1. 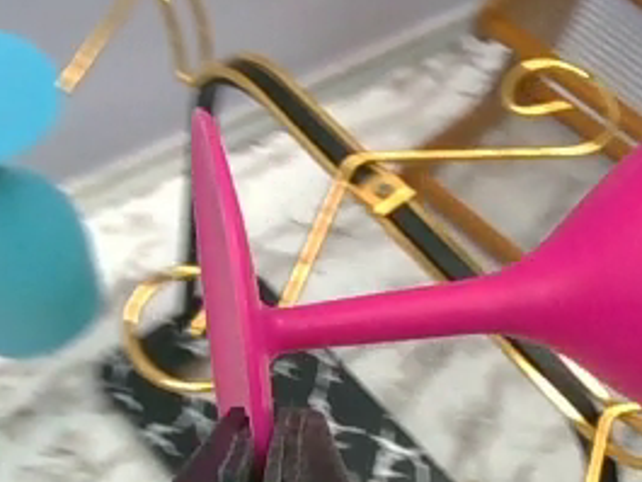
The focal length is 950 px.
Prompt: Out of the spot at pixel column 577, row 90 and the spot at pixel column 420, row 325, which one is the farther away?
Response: the spot at pixel column 577, row 90

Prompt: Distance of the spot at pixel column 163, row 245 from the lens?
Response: 71.9 cm

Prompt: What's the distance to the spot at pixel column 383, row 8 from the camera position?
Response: 87.3 cm

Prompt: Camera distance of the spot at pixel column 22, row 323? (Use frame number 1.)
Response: 48.8 cm

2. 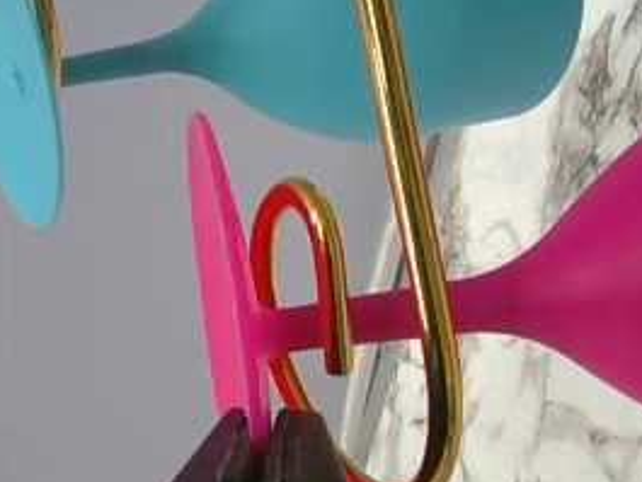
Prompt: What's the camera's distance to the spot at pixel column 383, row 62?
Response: 11.3 cm

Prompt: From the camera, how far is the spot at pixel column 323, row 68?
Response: 26.9 cm

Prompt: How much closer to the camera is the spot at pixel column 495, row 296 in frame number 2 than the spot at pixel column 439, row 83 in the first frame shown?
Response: 72.1 cm

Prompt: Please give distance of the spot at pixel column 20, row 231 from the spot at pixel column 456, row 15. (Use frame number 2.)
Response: 28.8 cm

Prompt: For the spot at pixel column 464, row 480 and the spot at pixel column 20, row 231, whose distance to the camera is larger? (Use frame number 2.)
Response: the spot at pixel column 464, row 480

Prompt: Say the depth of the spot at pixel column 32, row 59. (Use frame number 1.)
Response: 41.0 cm

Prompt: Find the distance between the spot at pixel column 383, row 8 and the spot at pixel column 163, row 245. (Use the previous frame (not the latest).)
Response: 31.6 cm

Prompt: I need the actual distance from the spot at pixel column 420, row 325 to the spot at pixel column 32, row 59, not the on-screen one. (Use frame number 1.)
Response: 29.9 cm

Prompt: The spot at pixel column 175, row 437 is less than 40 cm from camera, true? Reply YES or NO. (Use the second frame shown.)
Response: NO

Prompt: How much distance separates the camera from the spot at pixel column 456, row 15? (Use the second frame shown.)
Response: 27.1 cm

